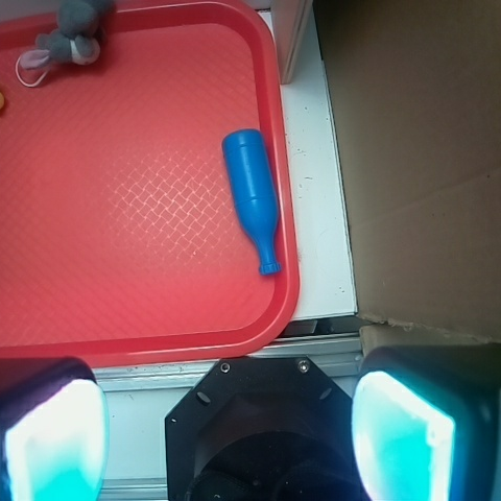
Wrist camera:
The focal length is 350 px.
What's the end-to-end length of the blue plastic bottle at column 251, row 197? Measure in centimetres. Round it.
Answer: 11 cm
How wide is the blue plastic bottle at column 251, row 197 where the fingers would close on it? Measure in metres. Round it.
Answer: 0.03 m
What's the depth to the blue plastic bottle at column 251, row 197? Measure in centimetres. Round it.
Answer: 26 cm
